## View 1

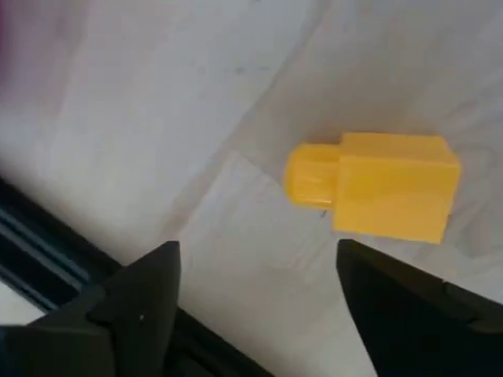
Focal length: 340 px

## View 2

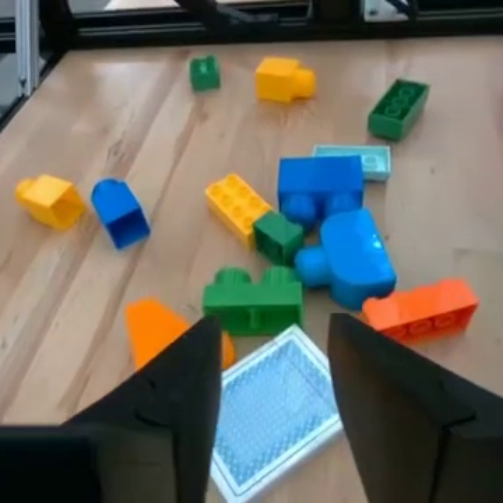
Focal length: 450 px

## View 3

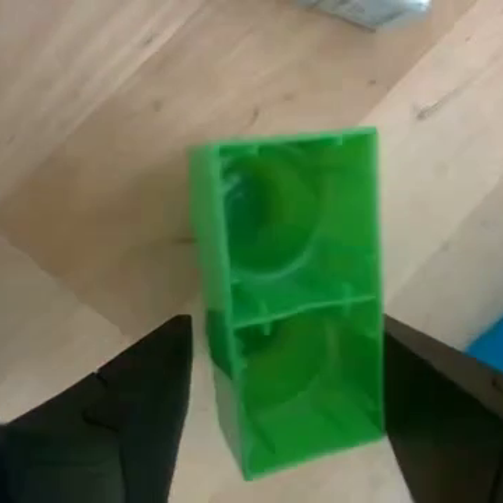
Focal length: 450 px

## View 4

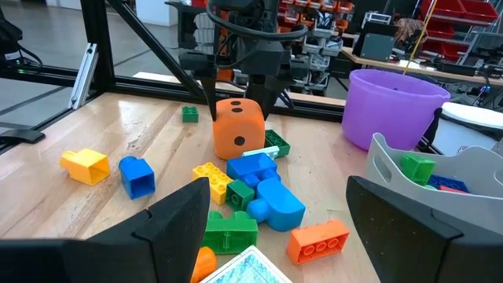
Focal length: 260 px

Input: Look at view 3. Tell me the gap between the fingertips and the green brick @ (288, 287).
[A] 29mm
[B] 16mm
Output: B
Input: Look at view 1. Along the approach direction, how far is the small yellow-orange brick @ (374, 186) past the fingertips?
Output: 17mm
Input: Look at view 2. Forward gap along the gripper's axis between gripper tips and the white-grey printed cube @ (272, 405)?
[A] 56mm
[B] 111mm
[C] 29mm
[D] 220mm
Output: B
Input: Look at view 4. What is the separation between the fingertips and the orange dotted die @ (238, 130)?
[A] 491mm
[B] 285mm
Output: B
